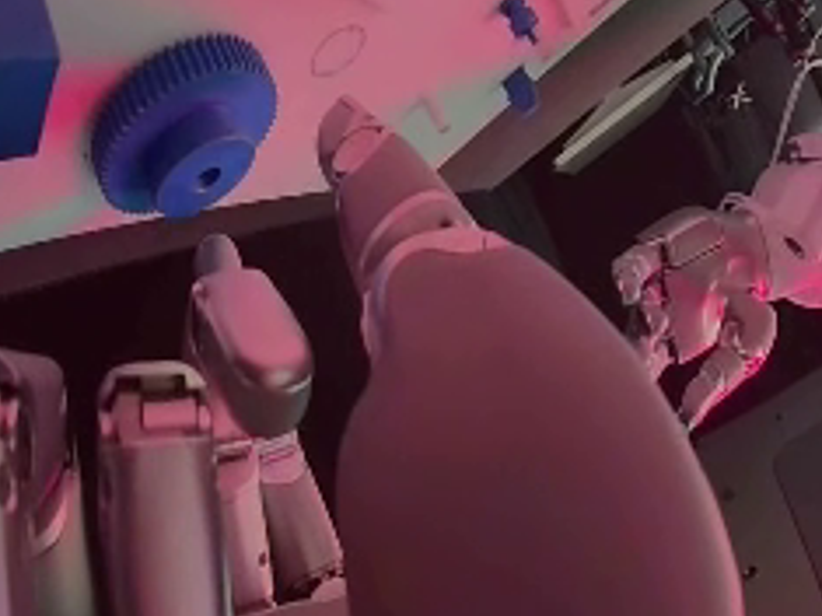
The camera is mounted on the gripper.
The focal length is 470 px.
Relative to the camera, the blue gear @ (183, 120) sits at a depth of 12.1 centimeters.
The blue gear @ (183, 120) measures 5.6 centimeters across.
